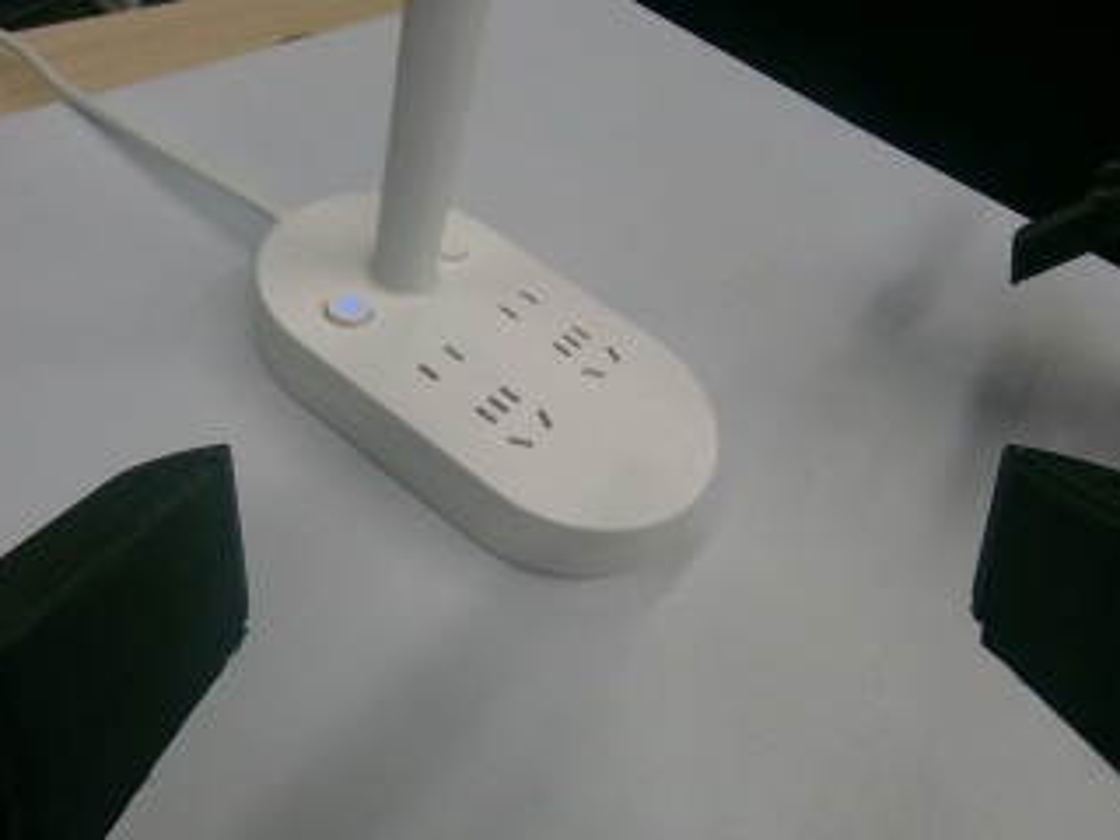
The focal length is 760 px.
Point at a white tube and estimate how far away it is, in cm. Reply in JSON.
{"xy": [418, 215], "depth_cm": 24.2}
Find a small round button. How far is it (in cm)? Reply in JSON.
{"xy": [351, 313], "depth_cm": 25.1}
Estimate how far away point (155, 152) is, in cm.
31.4
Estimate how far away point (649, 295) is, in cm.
35.1
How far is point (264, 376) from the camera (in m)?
0.266
